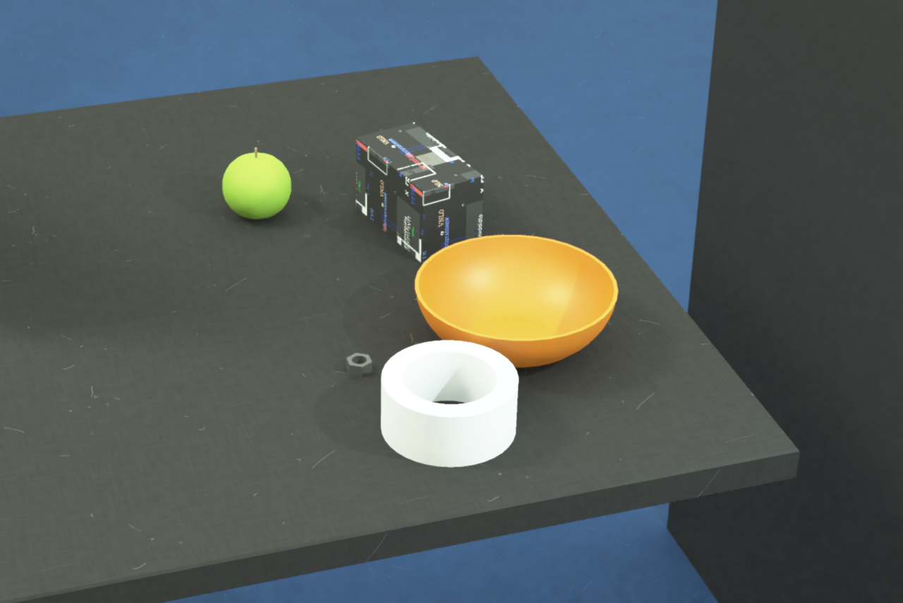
Q1. What is the depth separation between the nut @ 359,364 and the surface at 595,195, the farther of the two?
A1. about 1.76 m

Q2. What is the depth separation between the box @ 417,190 and the surface at 491,543, the farther of the two?
A2. about 0.84 m

Q3. What is the depth separation between the surface at 86,563 and the surface at 522,4, the farther of the two?
A3. about 2.62 m

Q4. What is the depth separation between the surface at 481,441 and the surface at 396,586, the farther of the two?
A4. about 1.00 m

